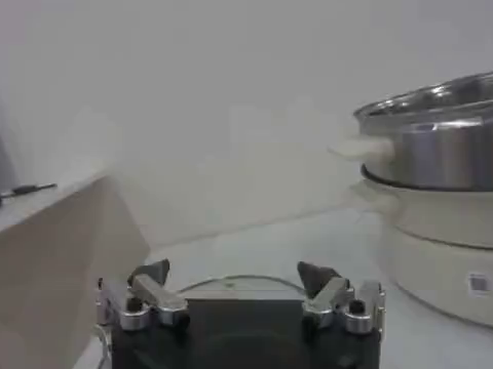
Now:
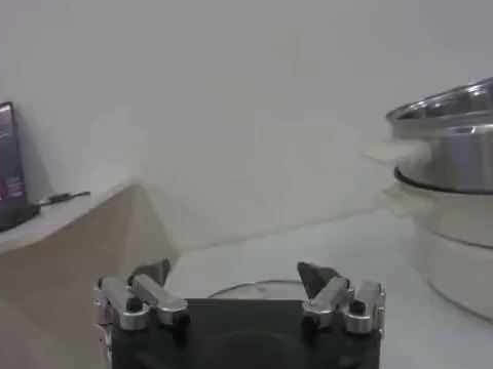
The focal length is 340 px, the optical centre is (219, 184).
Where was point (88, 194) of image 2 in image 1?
[55, 186]
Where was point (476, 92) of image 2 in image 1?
[440, 93]
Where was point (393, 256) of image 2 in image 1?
[360, 252]
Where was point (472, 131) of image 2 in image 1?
[434, 129]
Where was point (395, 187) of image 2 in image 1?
[362, 183]
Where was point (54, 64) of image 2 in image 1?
[21, 49]
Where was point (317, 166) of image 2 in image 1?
[290, 162]
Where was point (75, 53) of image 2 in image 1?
[43, 39]
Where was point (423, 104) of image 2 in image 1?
[391, 102]
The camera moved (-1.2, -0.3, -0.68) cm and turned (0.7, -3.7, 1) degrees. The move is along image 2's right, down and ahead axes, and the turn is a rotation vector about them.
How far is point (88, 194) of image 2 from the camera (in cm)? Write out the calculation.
Same point in image 1: (55, 186)
Lens distortion: small
With the camera's turn undone = (55, 186) rotated by (-0.7, 3.7, -1) degrees = (81, 193)
Disparity in x = 81 − 88 = -7 px, too small to triangulate
Estimated depth ≈ 67.5 cm
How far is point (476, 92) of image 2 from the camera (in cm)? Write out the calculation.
Same point in image 1: (440, 93)
Lens distortion: small
With the camera's turn undone = (440, 93) rotated by (-0.7, 3.7, -1) degrees = (470, 89)
Disparity in x = 470 − 476 = -6 px, too small to triangulate
Estimated depth ≈ 46.4 cm
